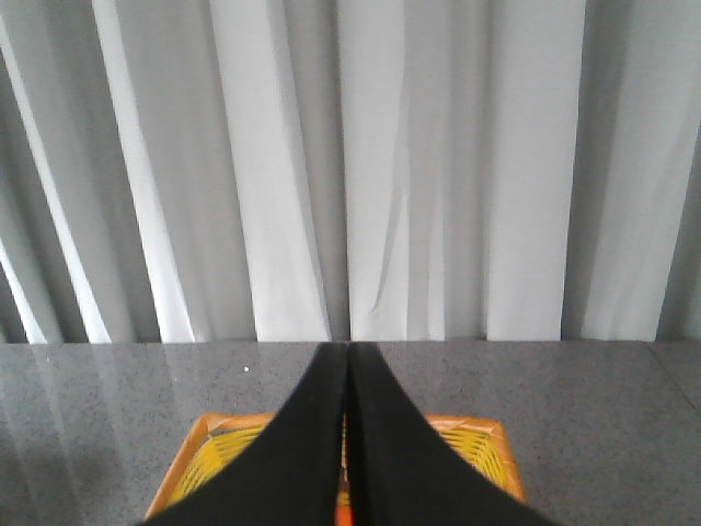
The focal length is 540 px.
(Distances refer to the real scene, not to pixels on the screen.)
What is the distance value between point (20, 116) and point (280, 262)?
13.62 inches

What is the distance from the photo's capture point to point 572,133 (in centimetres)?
59.0

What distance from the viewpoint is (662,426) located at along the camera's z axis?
57.4cm

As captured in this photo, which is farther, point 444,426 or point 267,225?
point 267,225

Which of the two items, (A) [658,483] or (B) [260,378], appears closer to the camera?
(A) [658,483]

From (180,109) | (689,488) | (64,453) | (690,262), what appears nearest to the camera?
(689,488)

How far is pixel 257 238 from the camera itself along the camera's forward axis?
26.88 inches

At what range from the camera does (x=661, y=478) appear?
51.4 cm

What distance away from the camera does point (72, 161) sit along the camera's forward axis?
0.66m

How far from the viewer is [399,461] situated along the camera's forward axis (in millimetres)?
70

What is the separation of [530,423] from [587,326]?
0.667ft

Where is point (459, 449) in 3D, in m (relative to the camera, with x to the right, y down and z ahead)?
(0.103, 0.183, 0.498)

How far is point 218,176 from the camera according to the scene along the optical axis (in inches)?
26.63

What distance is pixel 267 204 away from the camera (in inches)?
25.82

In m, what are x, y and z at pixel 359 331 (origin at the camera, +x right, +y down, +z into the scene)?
(0.018, 0.110, 0.730)

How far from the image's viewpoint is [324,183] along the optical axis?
25.96 inches

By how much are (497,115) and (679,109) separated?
7.21 inches

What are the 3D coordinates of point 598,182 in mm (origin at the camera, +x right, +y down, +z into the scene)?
(293, -79, 633)

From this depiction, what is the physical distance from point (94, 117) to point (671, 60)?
0.64 metres

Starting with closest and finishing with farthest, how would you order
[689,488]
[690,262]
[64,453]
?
[689,488]
[64,453]
[690,262]

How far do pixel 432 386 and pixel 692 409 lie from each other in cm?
28.2

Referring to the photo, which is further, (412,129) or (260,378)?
(260,378)

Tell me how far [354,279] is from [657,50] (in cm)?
41.3
